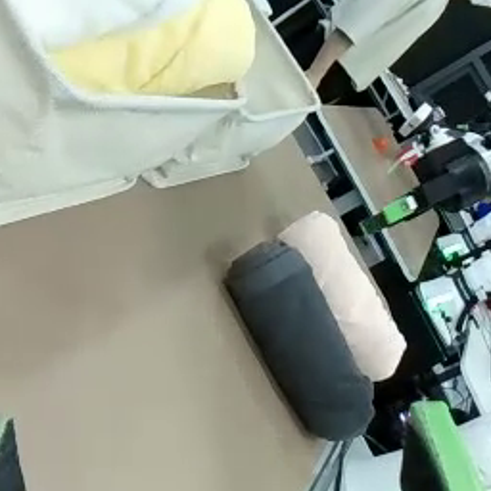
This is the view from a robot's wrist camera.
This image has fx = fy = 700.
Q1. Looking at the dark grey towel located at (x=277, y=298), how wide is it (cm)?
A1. 7.7 cm

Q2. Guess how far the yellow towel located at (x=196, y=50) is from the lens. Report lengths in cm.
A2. 50.5 cm

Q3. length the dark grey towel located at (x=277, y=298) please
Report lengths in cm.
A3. 20.4 cm

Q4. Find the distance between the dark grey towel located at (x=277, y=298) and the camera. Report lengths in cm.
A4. 64.1 cm

